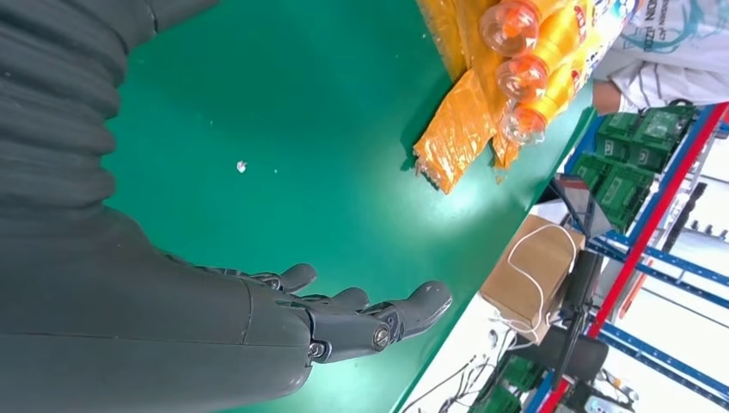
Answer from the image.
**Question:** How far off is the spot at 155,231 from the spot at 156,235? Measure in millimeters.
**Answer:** 4

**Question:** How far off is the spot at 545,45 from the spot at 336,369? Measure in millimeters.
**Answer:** 493

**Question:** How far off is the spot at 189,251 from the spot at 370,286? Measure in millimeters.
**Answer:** 257

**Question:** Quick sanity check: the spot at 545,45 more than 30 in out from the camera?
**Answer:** No.

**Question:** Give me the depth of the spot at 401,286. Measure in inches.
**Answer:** 21.5

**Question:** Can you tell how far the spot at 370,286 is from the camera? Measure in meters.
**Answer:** 0.492

